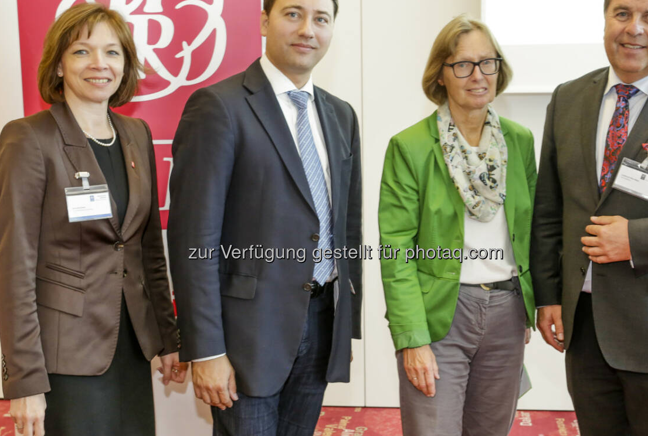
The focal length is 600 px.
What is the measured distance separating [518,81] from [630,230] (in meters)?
1.58

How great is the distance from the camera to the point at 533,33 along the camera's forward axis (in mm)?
2960

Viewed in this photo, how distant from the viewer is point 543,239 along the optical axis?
1930mm

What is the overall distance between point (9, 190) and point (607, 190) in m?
1.67

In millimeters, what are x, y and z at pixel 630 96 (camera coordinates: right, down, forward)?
(925, -367, 1749)

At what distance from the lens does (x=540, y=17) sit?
2.94m

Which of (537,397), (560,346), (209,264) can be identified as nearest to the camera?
(209,264)

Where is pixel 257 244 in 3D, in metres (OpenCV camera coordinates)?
(-0.18, 0.07, 1.68)

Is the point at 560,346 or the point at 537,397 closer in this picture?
the point at 560,346

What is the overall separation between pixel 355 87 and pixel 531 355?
188 centimetres

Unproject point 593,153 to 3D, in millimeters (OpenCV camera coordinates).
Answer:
(816, -196, 1762)

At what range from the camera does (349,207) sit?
2.03 metres

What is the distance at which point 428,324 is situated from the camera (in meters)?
1.84

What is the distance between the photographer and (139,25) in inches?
90.3

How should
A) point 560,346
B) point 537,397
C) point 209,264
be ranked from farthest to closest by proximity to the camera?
point 537,397, point 560,346, point 209,264

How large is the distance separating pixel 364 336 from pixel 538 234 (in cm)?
185

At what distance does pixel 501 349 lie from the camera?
185 cm

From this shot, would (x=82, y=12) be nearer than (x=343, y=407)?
Yes

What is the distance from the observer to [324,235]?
5.83 ft

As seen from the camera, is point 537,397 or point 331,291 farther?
point 537,397

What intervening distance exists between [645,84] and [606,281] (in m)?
0.60

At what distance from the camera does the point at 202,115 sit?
1645 millimetres

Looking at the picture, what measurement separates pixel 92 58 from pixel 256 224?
714mm
